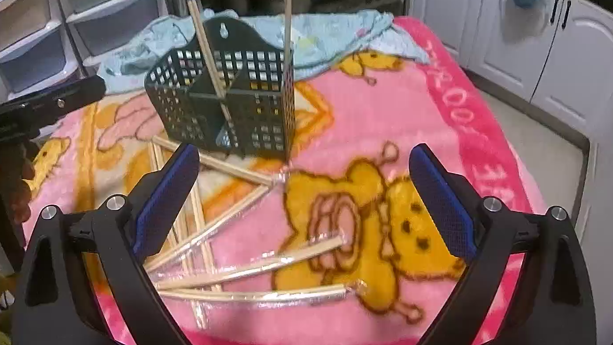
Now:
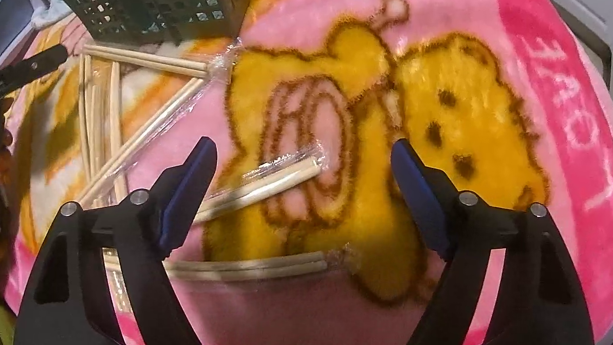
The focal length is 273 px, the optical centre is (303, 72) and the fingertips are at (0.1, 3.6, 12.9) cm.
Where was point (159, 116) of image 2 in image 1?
[238, 207]
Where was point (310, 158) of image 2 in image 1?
[336, 237]
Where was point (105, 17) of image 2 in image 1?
[187, 127]
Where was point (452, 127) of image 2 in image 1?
[417, 223]
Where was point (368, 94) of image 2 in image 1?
[370, 204]
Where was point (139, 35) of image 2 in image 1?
[212, 145]
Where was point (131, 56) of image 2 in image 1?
[207, 160]
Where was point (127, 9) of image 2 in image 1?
[208, 127]
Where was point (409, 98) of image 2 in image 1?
[393, 207]
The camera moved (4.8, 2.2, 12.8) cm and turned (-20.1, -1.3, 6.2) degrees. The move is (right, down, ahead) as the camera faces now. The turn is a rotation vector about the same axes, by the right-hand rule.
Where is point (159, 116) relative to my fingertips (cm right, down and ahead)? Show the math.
Match in image 1: (238, 207)
Lens distortion: too large to triangulate
Estimated depth ≈ 17.0 cm
Right of the camera ≈ -10.1 cm
Down from the camera ≈ 3.1 cm
From the fingertips = (right, down, depth) - fingertips = (-10.1, 3.1, 17.0) - (0.1, 3.6, 12.9) = (-10.2, -0.5, 4.1) cm
Would closing now pinch that exact spot? no
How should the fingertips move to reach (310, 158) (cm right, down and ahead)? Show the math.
Match in image 1: (336, 237)
Lens distortion: too large to triangulate
Estimated depth ≈ 14.6 cm
Right of the camera ≈ 0.4 cm
Down from the camera ≈ 4.8 cm
From the fingertips = (right, down, depth) - fingertips = (0.4, 4.8, 14.6) - (0.1, 3.6, 12.9) = (0.3, 1.2, 1.7) cm
Would closing now pinch that exact spot? maybe
